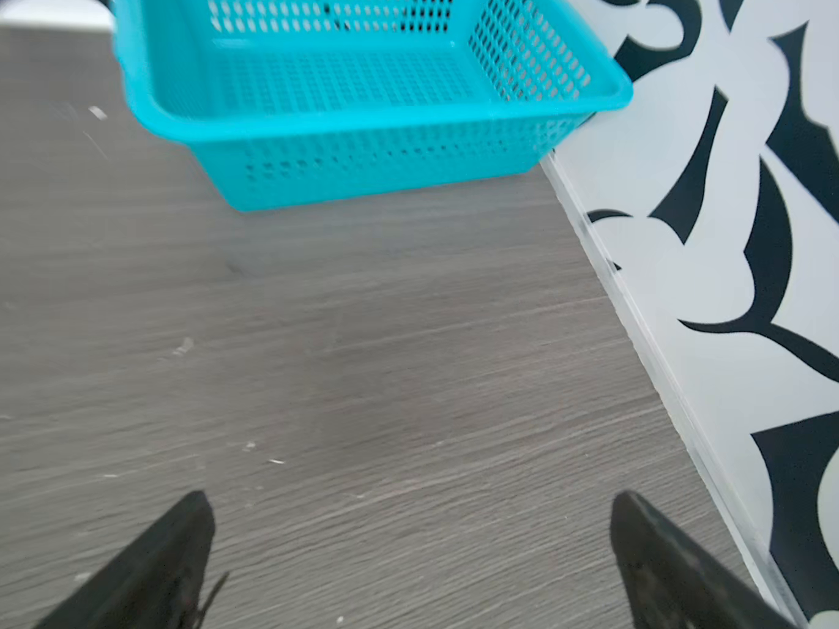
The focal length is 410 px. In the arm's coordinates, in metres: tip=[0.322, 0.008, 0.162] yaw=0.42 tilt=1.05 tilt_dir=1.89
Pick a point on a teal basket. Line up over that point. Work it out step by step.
Teal basket: at (357, 54)
Where the gripper would land: (366, 536)
Error right in the picture ~ -0.038 m
Error up in the picture ~ 0.413 m
Picture right, in the arm's axes = (cos(yaw), sin(yaw)) = (cos(0.42), sin(0.42)) = (0.913, 0.408)
Picture up, in the arm's axes = (-sin(yaw), cos(yaw)) = (-0.408, 0.913)
Move = error right * picture right + error up * picture up = -0.038 * (0.913, 0.408) + 0.413 * (-0.408, 0.913) = (-0.203, 0.362) m
Target = tip + move = (0.322, 0.008) + (-0.203, 0.362) = (0.119, 0.370) m
Length of the move = sqrt((-0.203)**2 + 0.362**2) = 0.415 m
Lined up already (within 0.02 m)? 0.415 >= 0.02, so no
